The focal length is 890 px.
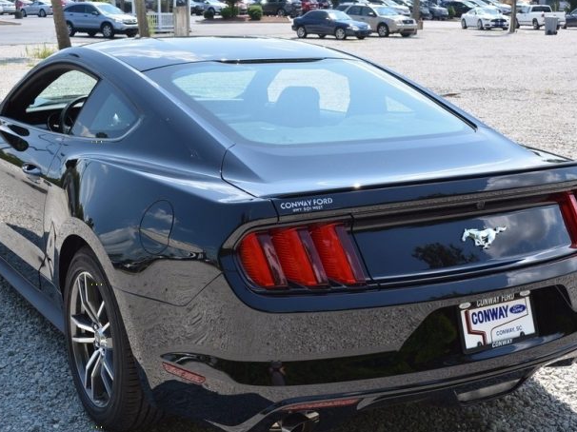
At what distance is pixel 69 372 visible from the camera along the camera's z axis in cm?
425

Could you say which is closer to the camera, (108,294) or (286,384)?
(286,384)

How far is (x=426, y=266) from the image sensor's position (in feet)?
9.67

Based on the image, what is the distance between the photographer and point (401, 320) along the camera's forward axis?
2.88 meters

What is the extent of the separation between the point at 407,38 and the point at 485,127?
3933 cm

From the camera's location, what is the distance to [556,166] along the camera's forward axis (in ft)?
10.9

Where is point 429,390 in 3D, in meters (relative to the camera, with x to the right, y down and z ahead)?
(0.48, 0.59, 2.98)

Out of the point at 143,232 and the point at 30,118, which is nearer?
the point at 143,232

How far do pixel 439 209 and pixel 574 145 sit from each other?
8533 millimetres

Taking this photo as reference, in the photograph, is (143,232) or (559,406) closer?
(143,232)

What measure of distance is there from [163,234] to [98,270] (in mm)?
486

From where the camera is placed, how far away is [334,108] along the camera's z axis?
12.9 feet

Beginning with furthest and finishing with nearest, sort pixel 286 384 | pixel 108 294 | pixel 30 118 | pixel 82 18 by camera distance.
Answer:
pixel 82 18 > pixel 30 118 > pixel 108 294 > pixel 286 384

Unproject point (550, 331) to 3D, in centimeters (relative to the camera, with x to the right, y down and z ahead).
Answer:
(96, 42, 324)

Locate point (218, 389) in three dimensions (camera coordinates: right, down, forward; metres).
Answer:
(-0.23, 0.58, 2.93)

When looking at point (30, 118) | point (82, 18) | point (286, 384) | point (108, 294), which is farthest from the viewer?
point (82, 18)

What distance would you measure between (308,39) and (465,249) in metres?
38.2

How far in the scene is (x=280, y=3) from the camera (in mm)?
65366

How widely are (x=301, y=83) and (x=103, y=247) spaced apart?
4.37 ft

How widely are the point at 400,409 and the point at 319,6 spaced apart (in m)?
64.9

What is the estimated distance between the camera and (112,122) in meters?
3.82

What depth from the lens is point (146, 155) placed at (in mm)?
3488

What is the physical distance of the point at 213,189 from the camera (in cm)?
303
